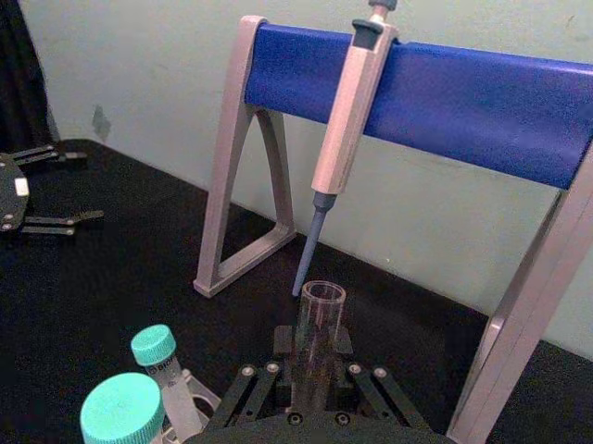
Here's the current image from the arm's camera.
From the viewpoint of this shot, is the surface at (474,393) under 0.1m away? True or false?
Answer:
False
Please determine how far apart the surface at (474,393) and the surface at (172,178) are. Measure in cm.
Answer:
Roughly 54.6cm
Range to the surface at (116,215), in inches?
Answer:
Roughly 20.8in
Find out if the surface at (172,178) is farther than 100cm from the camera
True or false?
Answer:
False
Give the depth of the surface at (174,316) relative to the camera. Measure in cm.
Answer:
Roughly 37.5cm
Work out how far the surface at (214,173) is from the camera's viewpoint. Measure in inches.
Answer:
Roughly 14.1in
